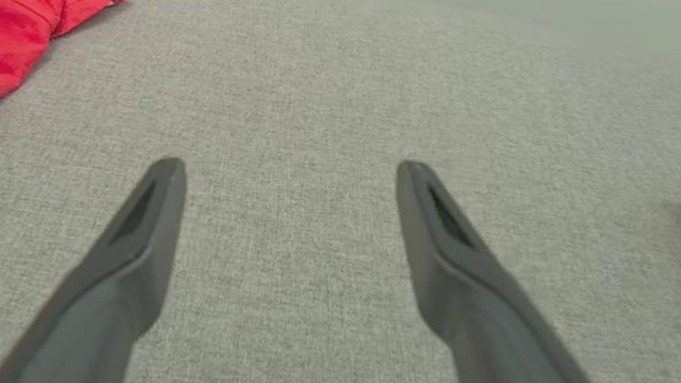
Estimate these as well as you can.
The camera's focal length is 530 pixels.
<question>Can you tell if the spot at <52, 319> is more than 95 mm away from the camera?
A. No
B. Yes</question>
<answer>A</answer>
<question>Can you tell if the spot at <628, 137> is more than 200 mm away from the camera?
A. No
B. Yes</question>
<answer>B</answer>
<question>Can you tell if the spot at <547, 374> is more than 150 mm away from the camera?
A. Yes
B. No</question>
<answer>B</answer>
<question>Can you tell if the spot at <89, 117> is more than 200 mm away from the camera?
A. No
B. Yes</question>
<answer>B</answer>
